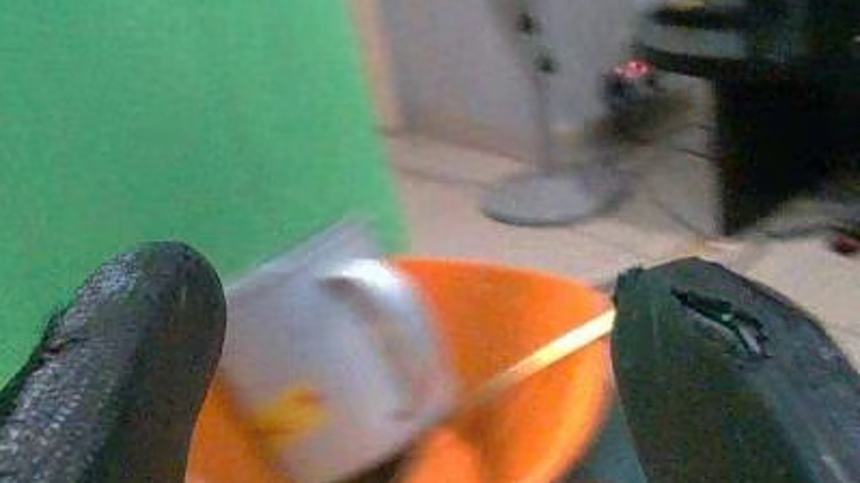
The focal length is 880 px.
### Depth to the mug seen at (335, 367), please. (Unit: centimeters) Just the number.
29.5

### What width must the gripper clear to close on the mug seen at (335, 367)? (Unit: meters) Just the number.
0.073

